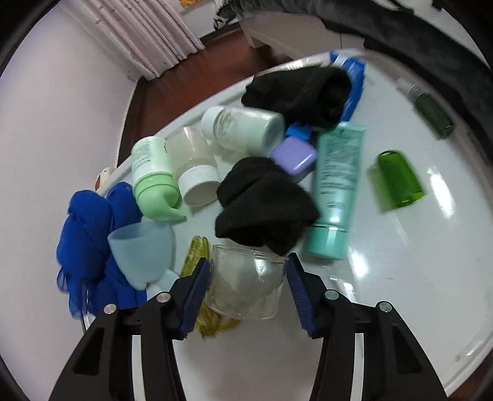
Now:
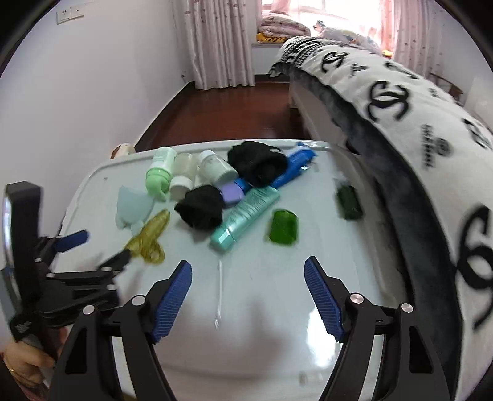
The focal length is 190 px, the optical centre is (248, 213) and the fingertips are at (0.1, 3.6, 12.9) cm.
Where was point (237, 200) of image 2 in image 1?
[310, 164]
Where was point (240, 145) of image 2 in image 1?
[255, 82]
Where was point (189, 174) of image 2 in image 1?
[204, 158]
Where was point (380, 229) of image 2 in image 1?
[471, 140]
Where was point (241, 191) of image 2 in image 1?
[308, 145]
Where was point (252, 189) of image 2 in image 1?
[321, 136]
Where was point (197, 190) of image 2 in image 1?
[236, 177]
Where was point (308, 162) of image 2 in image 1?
[363, 73]
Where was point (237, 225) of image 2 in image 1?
[343, 208]
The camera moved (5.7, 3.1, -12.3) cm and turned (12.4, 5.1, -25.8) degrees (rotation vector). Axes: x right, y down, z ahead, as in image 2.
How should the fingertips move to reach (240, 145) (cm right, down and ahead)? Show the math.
Same point in image 1: (255, 82)
Lens distortion: too large to triangulate
Depth by eye: about 29.7 cm
Right of the camera: about -1.3 cm
Down from the camera: about -11.2 cm
From the fingertips = (right, down, depth) - fingertips = (-1.3, -11.2, 29.7) - (0.1, 3.6, 12.9) = (-1.4, -14.8, 16.8) cm
Between the fingers? no
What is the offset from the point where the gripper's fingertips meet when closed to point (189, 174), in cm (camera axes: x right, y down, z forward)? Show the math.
Same point in image 1: (204, 158)
Lens distortion: too large to triangulate
Depth by eye: about 27.2 cm
Right of the camera: about -8.9 cm
Down from the camera: about -5.9 cm
From the fingertips = (right, down, depth) - fingertips = (-8.9, -5.9, 27.2) - (0.1, 3.6, 12.9) = (-9.0, -9.5, 14.3) cm
Between the fingers? no
